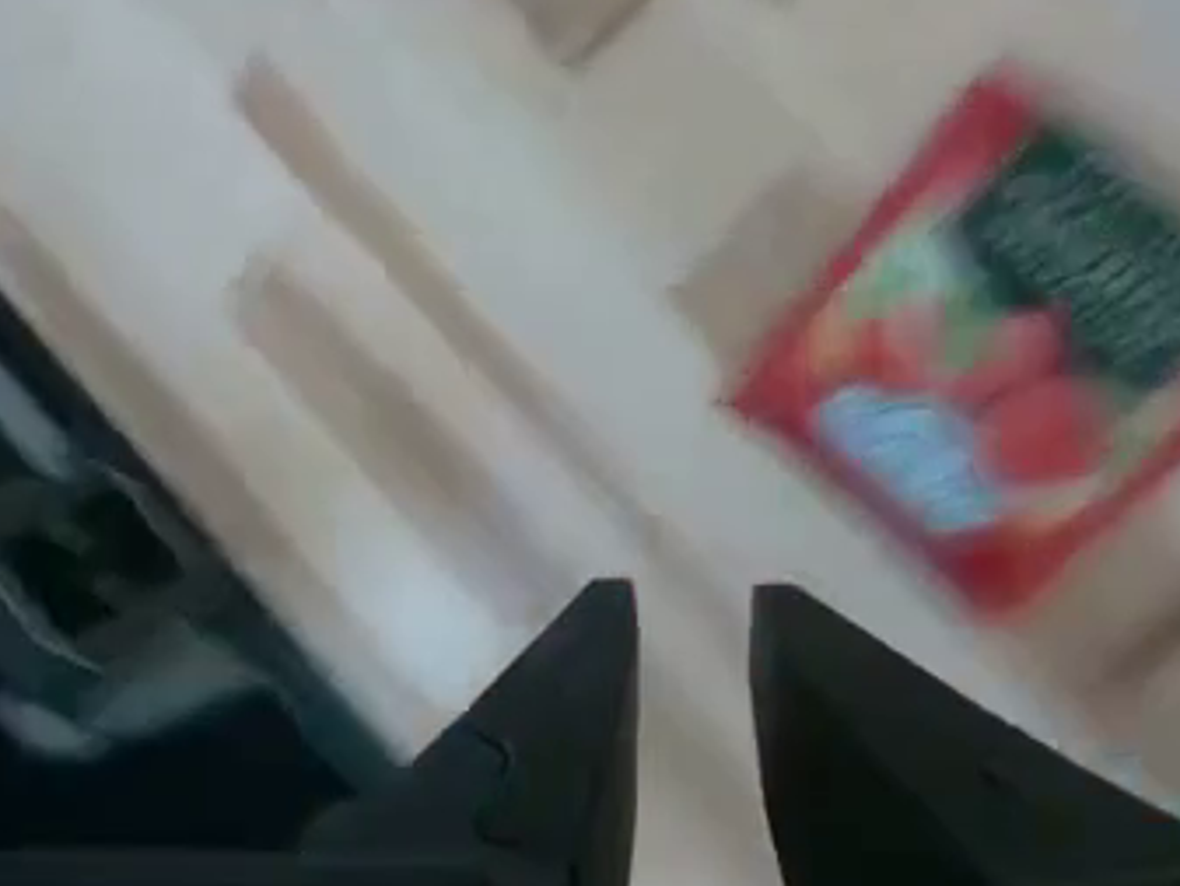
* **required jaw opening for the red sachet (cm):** 6
